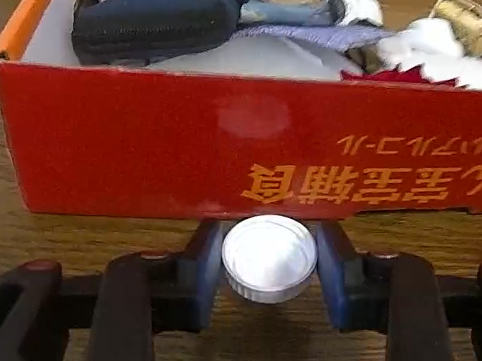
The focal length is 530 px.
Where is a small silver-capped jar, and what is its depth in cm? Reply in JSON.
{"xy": [270, 260], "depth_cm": 13.4}
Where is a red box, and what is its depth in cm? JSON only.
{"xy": [164, 138], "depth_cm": 17.3}
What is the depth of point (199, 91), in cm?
16.2
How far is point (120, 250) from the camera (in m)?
0.187
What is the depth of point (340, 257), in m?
0.117
